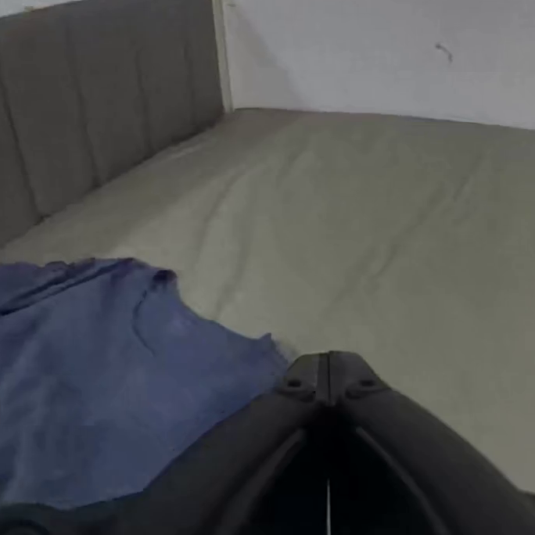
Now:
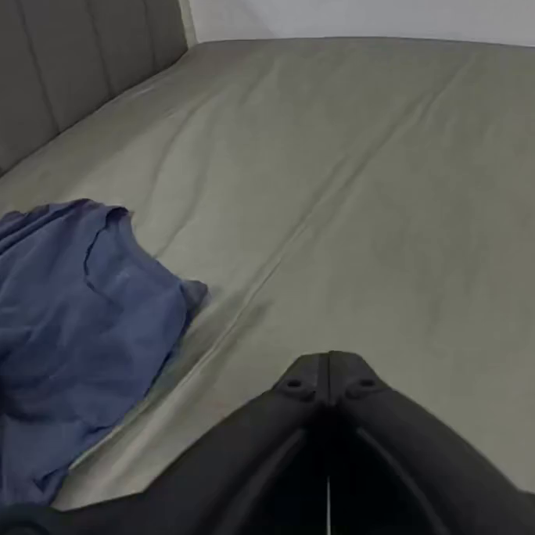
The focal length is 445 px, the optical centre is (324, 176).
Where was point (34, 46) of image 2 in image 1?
[83, 100]
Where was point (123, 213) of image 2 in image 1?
[170, 277]
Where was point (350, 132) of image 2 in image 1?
[386, 212]
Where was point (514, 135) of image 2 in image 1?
out of view
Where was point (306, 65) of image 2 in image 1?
[341, 140]
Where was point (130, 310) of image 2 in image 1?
[183, 372]
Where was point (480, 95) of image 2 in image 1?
[507, 179]
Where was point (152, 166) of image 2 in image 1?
[196, 231]
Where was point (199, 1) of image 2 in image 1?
[238, 67]
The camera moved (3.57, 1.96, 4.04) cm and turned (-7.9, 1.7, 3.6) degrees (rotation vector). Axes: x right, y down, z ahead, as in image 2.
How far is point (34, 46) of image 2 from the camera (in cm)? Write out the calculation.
Match in image 1: (83, 100)
Lens distortion: too large to triangulate
Depth ≈ 66.2 cm
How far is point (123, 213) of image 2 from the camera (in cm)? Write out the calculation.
Match in image 1: (170, 277)
Lens distortion: too large to triangulate
Depth ≈ 49.4 cm
